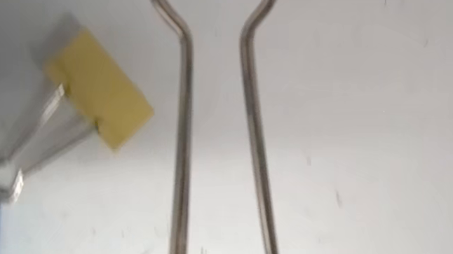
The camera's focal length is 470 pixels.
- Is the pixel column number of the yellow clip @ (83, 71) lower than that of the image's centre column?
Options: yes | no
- yes
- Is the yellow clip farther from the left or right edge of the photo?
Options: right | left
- right
